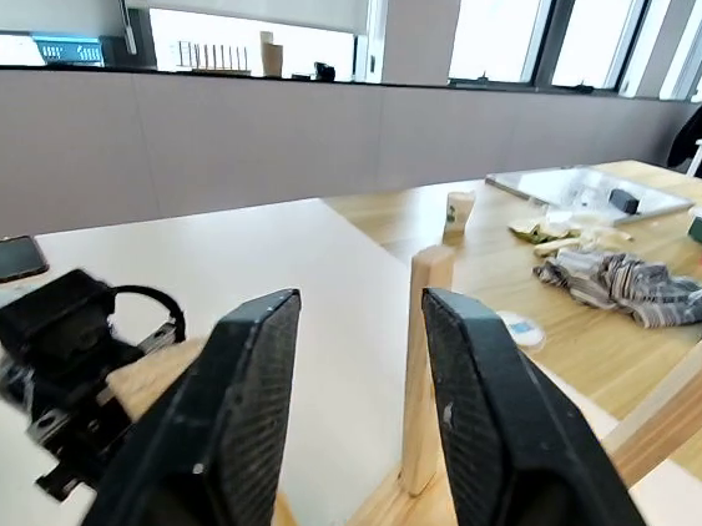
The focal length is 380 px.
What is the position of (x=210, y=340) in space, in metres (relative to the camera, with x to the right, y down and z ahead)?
(-0.026, 0.014, 0.069)

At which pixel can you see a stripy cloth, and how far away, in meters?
(609, 281), 0.631 meters

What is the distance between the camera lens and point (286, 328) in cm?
8.6

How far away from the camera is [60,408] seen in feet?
0.728

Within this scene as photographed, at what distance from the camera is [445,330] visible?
0.079m

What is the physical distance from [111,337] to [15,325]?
5.3 cm

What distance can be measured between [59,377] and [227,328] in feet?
0.742

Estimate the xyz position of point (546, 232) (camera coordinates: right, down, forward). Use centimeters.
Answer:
(45.6, -7.0, 88.4)

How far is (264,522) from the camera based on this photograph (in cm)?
6.9

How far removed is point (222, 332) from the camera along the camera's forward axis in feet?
0.231

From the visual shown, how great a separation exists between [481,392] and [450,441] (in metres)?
0.019

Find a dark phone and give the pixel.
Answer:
[13,259]

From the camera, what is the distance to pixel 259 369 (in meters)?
0.068

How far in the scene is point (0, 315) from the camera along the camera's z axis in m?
0.216

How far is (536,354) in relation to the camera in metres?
0.512
